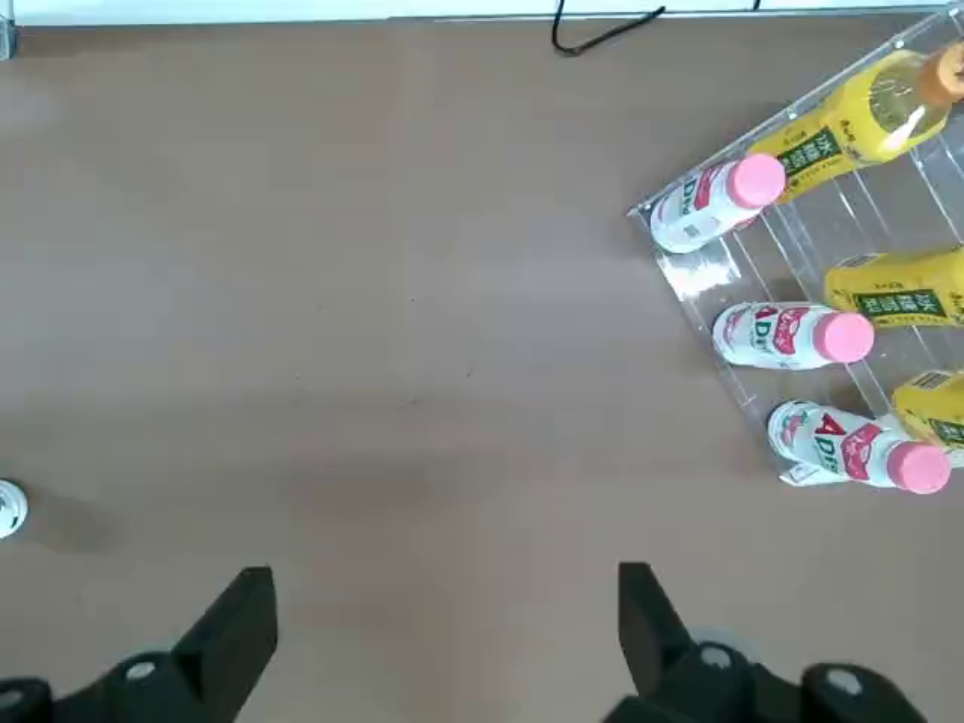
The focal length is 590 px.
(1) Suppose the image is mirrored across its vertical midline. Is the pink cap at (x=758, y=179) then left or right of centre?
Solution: left
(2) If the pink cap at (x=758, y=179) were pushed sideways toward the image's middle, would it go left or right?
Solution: left
